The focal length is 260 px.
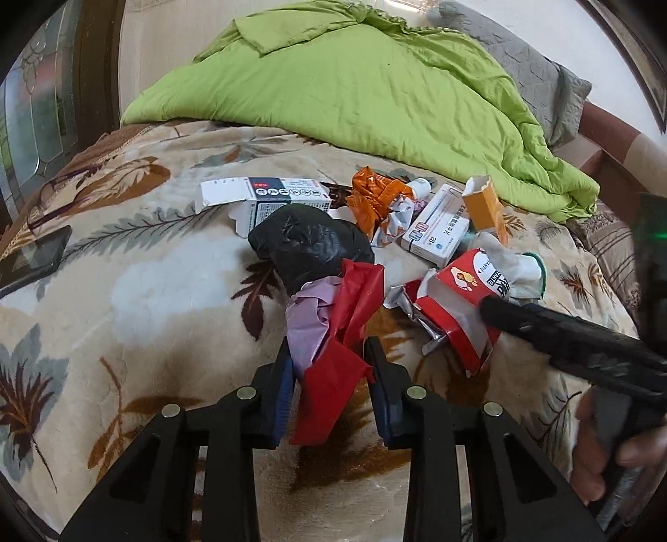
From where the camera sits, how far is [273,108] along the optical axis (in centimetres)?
38.9

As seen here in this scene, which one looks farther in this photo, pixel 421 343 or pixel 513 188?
pixel 513 188

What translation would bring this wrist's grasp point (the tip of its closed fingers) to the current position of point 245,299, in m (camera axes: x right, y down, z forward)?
(-0.056, -0.021, 0.029)

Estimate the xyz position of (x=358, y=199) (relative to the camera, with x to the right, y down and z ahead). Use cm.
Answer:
(2.5, -7.4, 23.2)

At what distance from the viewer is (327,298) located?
10.6 cm

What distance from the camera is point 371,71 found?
41.4 centimetres

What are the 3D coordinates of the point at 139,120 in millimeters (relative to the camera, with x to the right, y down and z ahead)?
(-430, -350, 366)

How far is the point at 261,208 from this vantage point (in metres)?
0.188

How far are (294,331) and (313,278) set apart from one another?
0.049 meters

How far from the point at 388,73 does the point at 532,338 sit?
1.917 feet

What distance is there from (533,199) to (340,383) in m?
0.660

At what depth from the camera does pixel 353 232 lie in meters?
0.162

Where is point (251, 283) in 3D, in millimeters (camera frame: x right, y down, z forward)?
(-55, 4, 170)

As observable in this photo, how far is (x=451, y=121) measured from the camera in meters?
0.464

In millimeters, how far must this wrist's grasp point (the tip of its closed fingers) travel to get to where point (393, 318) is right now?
66

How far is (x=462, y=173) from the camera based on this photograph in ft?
1.433

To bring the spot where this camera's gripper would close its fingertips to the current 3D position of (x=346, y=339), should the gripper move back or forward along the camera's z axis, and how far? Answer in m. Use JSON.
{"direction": "back", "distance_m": 0.028}

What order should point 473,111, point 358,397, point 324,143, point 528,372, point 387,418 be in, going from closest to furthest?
point 387,418 < point 358,397 < point 528,372 < point 324,143 < point 473,111

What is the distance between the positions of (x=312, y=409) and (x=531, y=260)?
0.805 feet

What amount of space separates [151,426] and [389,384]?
0.081m

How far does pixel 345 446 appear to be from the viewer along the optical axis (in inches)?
4.36

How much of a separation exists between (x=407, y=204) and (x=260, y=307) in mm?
158

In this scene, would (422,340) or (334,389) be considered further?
(422,340)

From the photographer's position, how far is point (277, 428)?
2.68 inches

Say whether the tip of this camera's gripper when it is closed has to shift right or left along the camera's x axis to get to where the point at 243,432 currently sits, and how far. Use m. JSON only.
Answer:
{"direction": "left", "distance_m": 0.025}

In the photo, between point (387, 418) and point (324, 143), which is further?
point (324, 143)

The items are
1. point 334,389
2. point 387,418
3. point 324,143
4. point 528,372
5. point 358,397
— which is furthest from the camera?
point 324,143
